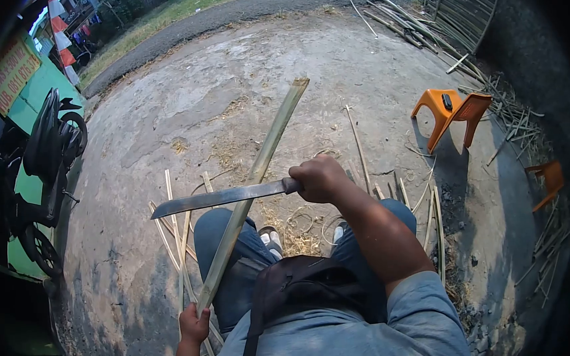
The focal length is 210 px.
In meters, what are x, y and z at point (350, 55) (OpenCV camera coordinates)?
(0.484, -0.915, 1.269)

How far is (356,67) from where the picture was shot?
3.973ft

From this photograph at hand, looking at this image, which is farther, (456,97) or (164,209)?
(456,97)

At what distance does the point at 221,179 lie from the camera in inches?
36.44

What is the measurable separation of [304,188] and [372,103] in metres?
0.925

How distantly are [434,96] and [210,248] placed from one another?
119.3 cm

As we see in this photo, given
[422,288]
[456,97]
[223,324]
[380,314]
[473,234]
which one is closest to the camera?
[422,288]

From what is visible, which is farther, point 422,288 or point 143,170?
point 143,170

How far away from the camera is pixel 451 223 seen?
0.750 metres

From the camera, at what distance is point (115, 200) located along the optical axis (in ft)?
2.997

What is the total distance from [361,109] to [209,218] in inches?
38.15

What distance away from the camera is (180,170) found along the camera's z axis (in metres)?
0.973

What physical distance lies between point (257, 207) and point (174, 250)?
0.443 m

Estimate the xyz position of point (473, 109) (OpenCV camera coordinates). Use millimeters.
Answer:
(913, -349, 627)

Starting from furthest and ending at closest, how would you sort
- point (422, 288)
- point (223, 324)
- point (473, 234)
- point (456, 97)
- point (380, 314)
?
point (456, 97)
point (473, 234)
point (223, 324)
point (380, 314)
point (422, 288)

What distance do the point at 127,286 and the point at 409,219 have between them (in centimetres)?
124.0

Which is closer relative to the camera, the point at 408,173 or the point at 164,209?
the point at 164,209

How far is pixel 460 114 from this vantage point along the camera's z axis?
66.1 cm

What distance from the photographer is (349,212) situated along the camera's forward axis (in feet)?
1.172

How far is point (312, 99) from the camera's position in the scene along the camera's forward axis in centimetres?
110.7

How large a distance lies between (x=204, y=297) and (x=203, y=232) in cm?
16.0

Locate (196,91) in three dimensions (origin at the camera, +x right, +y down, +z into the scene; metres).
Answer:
(-0.632, -0.625, 1.273)

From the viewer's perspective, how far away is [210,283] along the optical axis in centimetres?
39.6
